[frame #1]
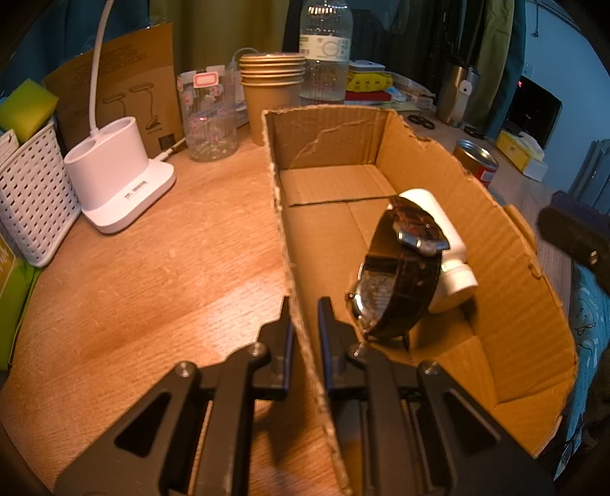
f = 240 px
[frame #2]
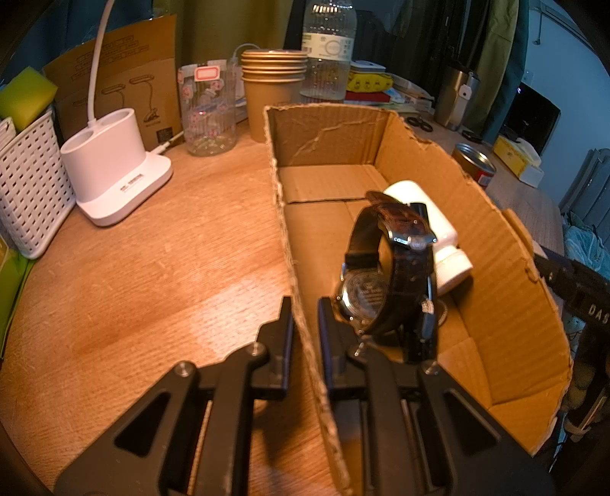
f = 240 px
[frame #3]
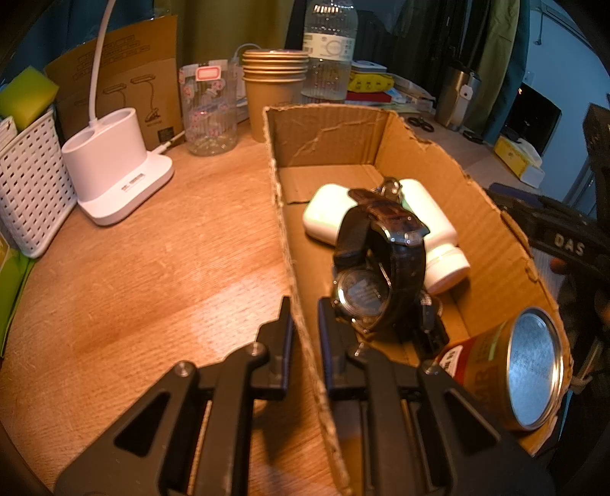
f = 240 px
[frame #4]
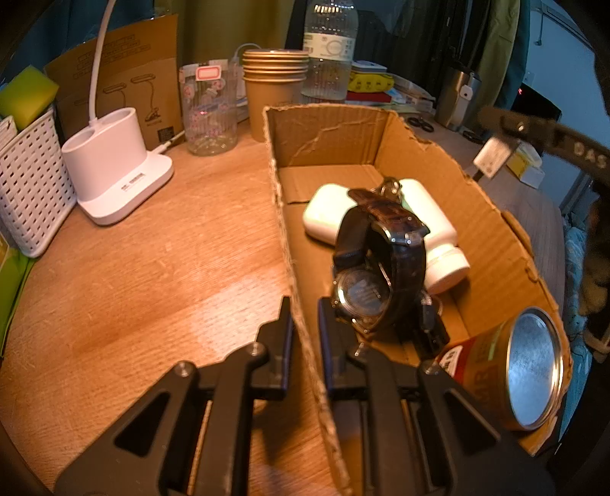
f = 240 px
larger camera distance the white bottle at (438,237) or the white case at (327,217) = white case
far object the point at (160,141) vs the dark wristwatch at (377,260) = point at (160,141)
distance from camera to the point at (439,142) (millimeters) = 347
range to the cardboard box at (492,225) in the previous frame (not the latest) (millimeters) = 109
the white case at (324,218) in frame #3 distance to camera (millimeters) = 152
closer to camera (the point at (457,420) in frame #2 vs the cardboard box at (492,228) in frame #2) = point at (457,420) in frame #2
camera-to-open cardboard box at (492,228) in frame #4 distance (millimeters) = 110
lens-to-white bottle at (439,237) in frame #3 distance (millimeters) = 125
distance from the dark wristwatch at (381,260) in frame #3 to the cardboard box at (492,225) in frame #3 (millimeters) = 77
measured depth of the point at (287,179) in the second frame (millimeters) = 207
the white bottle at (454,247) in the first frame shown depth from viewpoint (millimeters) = 116
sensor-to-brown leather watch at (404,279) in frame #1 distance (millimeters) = 89
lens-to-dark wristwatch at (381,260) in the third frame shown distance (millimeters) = 135
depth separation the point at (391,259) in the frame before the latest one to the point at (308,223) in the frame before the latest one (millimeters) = 66
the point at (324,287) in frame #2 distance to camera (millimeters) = 144
